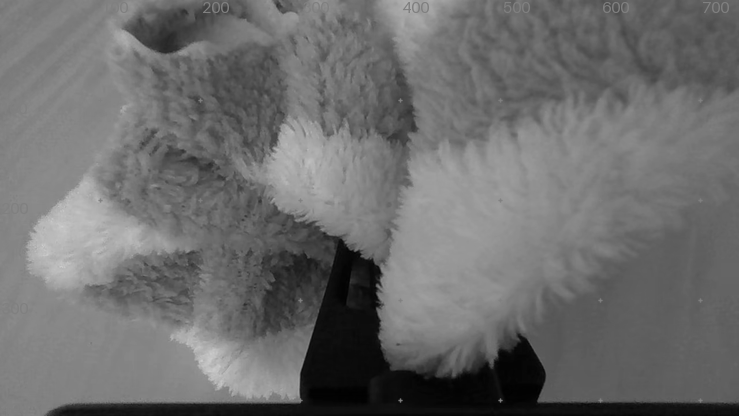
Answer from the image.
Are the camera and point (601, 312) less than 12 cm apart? No.
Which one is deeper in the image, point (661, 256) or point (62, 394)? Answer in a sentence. I'd go with point (661, 256).
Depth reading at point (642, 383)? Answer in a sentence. It's 14.5 cm away.
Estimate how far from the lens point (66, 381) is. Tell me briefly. 13.4 cm, roughly.
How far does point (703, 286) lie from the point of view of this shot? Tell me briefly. 15.8 cm.
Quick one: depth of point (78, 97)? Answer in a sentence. That's 17.3 cm.
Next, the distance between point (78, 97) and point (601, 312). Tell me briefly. Straight line: 25.4 cm.
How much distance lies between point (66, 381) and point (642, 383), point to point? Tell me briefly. Estimated: 21.8 cm.
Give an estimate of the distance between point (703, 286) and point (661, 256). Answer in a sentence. They're about 2.0 cm apart.
